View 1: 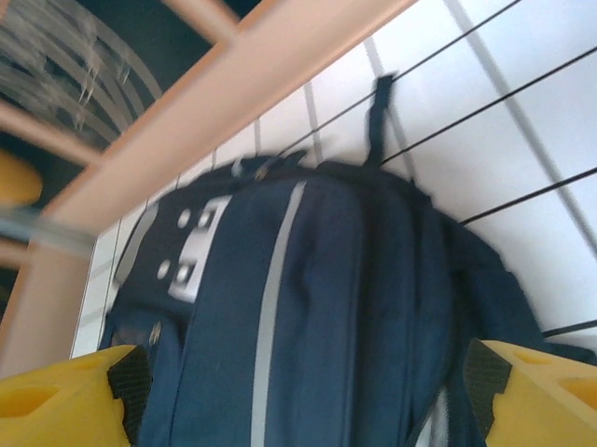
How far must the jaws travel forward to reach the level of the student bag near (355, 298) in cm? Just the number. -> 12
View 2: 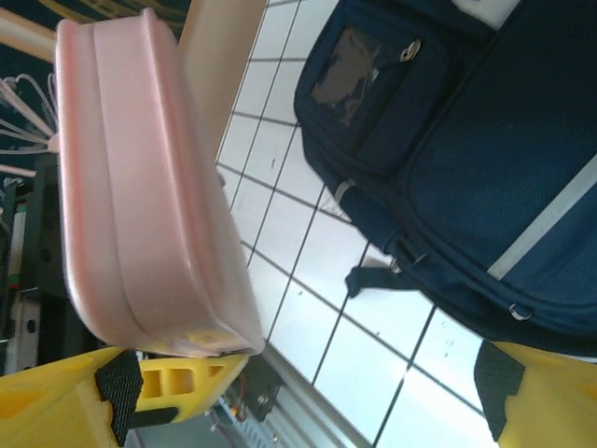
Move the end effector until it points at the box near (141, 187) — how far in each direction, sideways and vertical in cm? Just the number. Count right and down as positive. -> -4, -5
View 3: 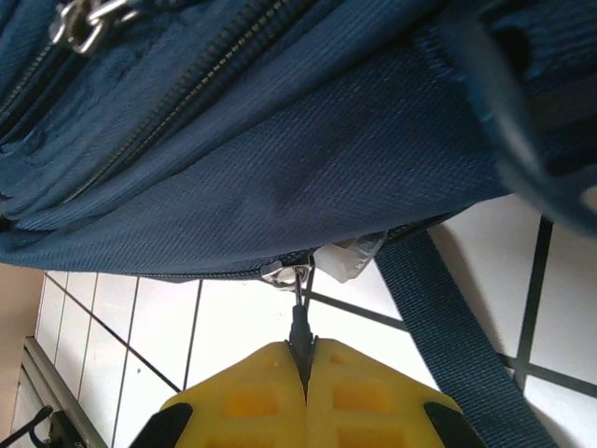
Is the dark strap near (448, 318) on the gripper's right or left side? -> right
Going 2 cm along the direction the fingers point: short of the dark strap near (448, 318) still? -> yes
